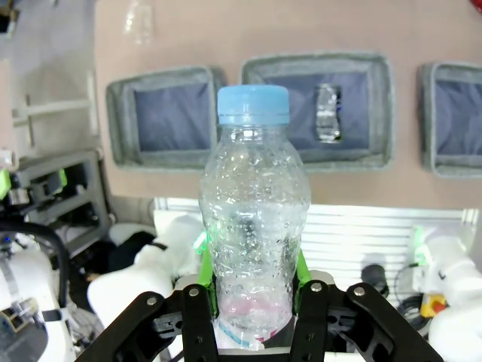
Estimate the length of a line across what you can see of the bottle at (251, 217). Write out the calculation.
Actual span ≈ 4.1 cm
Edge pixels: (203, 217), (305, 217)
Span in the image = 305 - 203 = 102 px
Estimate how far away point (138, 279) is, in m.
0.559
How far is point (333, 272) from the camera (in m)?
0.803
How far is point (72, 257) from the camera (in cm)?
169.3
